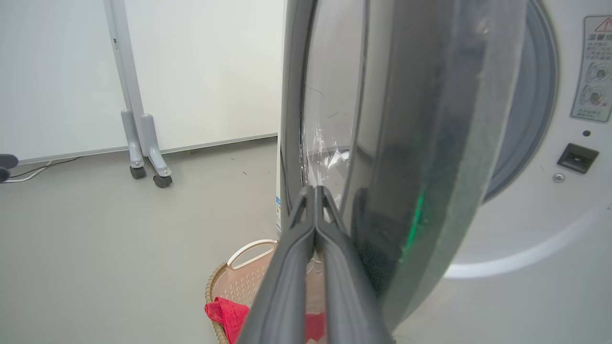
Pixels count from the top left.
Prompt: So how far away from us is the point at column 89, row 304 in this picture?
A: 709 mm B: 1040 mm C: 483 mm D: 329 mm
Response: C

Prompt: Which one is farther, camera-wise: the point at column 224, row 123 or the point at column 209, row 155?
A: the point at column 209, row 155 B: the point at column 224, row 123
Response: A

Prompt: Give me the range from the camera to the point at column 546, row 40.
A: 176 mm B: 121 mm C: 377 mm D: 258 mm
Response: A

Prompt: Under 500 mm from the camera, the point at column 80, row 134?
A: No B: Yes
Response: A

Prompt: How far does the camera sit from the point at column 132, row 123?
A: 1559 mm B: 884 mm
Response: B

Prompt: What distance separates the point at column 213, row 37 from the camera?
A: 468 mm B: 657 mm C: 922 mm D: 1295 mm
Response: C

